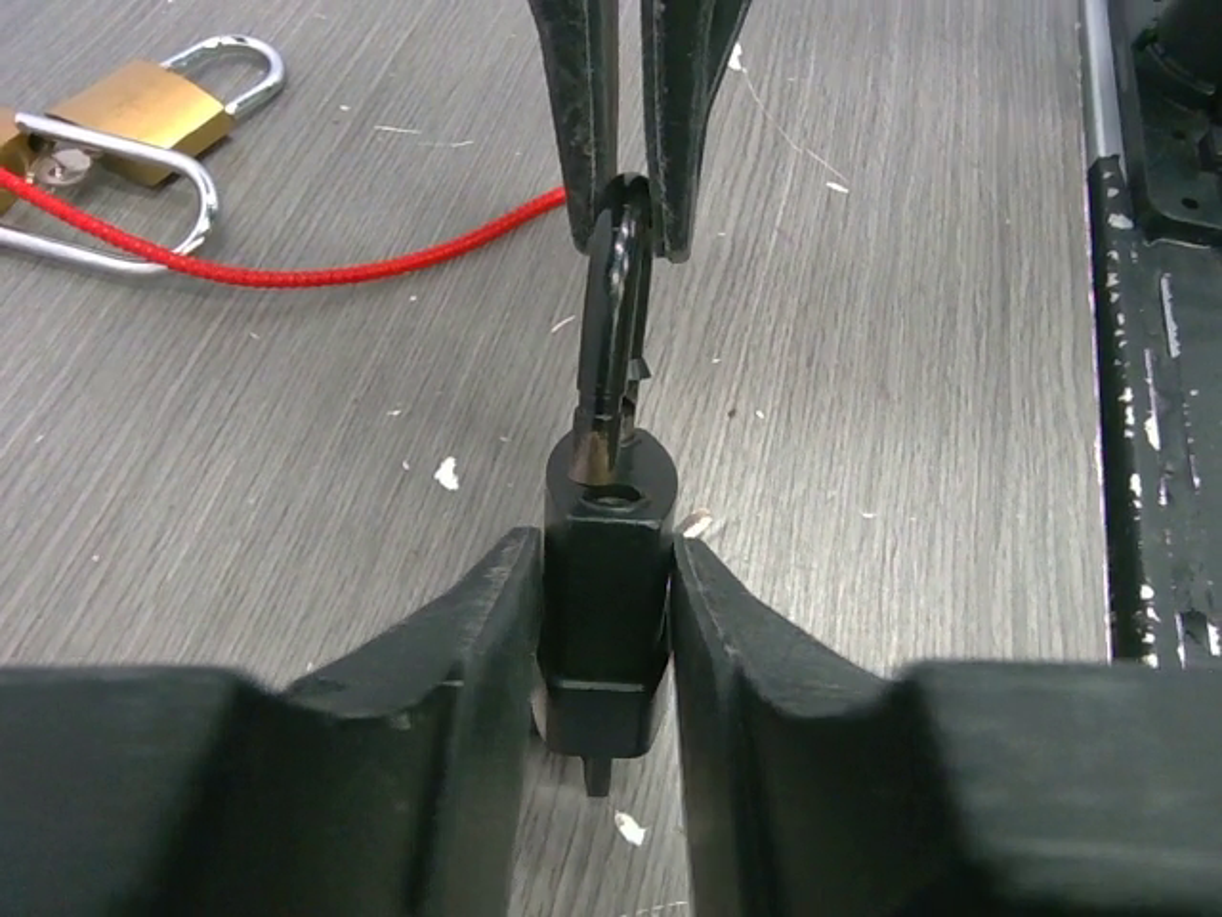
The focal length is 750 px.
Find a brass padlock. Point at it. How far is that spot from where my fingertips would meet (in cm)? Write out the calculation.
Where the fingertips would meet: pixel (600, 546), depth ~ 14.9 cm
Brass padlock: pixel (146, 104), depth ~ 26.2 cm
Forward = object depth - fingertip depth = 26.2 - 14.9 = 11.3 cm
Right of the fingertips ~ -16.3 cm
Down from the fingertips ~ -14.3 cm
Straight-line distance = sqrt(forward**2 + right**2 + down**2) = sqrt(11.3**2 + (-16.3)**2 + (-14.3)**2) = 24.5 cm
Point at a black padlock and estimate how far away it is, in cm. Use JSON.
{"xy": [613, 478], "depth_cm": 12.9}
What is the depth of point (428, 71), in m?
0.306
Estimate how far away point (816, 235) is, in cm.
27.1
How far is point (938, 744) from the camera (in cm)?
3.3
